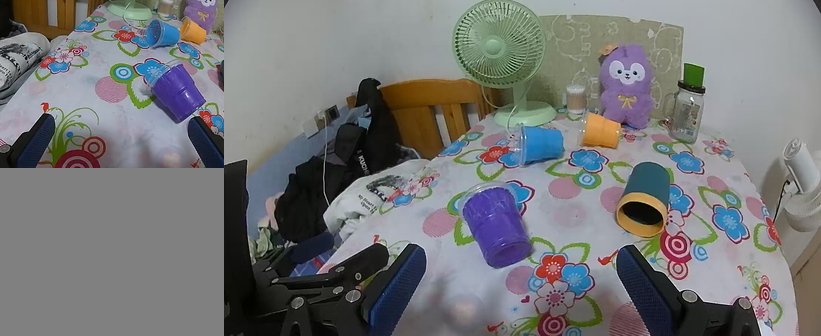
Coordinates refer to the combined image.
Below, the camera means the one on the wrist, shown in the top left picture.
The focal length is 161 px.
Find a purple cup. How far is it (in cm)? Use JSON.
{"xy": [176, 92], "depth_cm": 21.3}
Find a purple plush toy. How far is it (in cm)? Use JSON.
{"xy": [201, 1], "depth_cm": 51.7}
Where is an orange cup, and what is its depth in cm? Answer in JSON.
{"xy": [193, 31], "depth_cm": 43.8}
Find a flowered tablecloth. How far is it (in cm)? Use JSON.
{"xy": [77, 95], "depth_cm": 24.7}
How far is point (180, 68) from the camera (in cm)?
22.3
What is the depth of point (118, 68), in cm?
31.8
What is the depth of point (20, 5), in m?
0.713
